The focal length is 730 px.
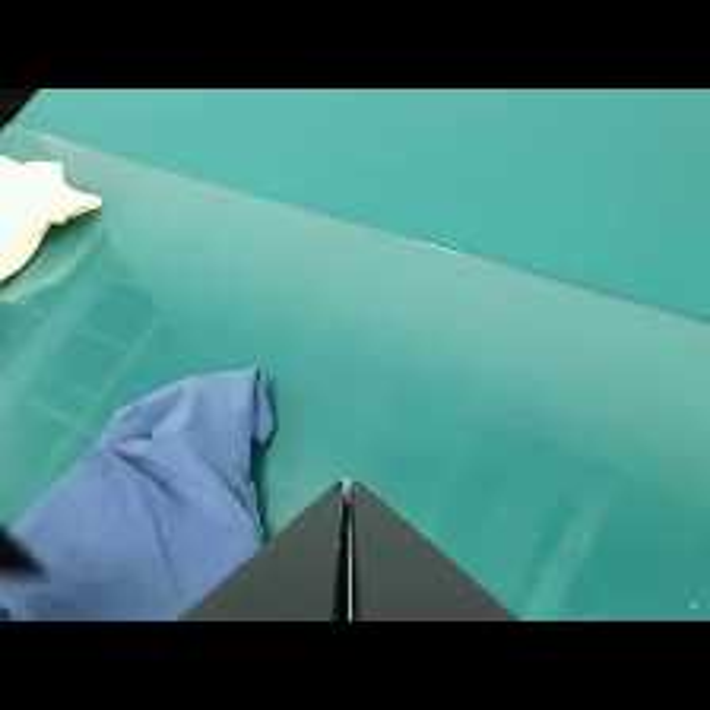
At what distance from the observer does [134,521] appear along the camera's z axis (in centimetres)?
65.6

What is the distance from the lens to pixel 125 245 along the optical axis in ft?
2.85

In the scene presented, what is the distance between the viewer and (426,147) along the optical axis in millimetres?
832

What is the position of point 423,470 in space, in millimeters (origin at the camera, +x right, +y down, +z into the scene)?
(101, 67, 639)

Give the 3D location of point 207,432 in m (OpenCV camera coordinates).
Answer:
(-0.093, 0.035, 0.673)

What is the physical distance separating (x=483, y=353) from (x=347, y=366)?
130 millimetres

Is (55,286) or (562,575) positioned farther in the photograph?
(55,286)

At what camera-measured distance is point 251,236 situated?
829 mm

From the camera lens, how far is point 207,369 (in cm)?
75.3

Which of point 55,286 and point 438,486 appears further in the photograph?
point 55,286

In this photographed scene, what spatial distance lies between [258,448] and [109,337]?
0.24m

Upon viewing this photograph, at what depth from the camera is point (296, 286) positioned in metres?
0.78

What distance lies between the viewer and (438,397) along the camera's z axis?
67.1cm

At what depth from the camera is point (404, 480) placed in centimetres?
63.8

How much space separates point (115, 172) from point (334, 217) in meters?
0.31

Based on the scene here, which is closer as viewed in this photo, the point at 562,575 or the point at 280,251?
the point at 562,575

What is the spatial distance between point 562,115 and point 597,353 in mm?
267

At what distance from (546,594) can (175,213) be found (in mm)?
595

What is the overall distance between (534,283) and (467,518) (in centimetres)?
25.0

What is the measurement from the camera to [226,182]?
2.914 feet

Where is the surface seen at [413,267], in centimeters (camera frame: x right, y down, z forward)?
(10.9, -13.1, 75.2)
